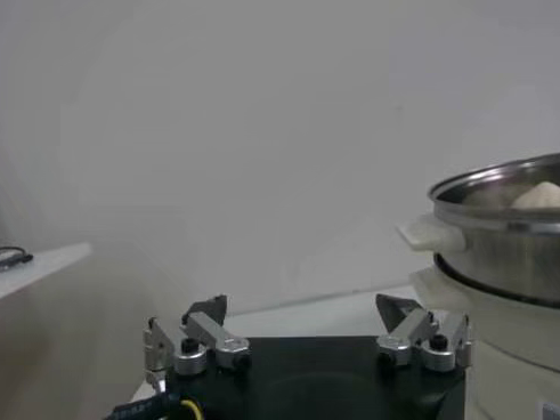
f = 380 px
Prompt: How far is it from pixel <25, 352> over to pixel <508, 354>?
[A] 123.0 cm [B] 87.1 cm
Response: [B] 87.1 cm

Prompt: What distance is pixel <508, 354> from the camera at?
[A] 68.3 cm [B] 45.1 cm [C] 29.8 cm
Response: [C] 29.8 cm

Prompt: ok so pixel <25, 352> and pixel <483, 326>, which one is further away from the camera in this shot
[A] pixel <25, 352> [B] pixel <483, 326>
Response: [A] pixel <25, 352>

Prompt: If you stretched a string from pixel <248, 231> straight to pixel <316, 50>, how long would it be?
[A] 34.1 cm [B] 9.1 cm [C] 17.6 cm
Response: [A] 34.1 cm

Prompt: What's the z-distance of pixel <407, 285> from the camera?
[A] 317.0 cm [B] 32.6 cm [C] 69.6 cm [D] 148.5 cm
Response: [C] 69.6 cm

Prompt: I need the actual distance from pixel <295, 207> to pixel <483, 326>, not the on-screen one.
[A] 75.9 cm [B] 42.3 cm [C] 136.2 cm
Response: [B] 42.3 cm

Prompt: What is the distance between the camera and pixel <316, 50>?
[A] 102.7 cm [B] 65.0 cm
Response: [B] 65.0 cm

